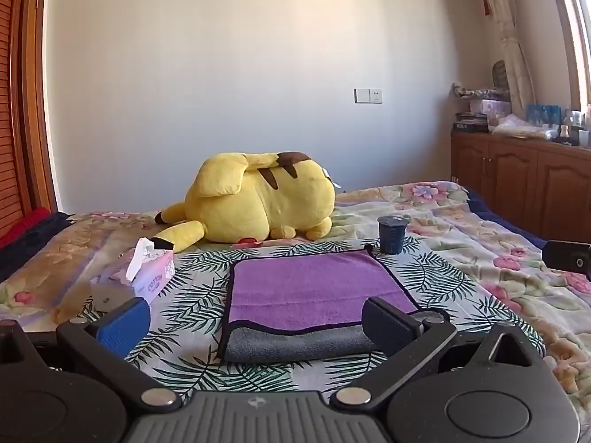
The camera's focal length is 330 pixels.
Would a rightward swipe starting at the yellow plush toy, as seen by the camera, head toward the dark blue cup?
Yes

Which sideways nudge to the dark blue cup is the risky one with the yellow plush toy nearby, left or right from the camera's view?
Left

